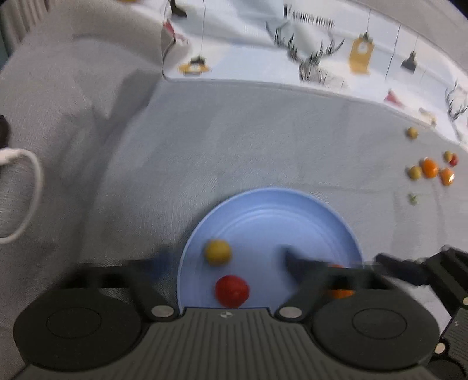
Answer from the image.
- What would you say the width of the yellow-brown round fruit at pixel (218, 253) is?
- Around 25 mm
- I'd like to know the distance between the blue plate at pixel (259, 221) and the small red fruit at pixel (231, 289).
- Around 80 mm
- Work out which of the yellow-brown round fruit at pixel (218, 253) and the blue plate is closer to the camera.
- The yellow-brown round fruit
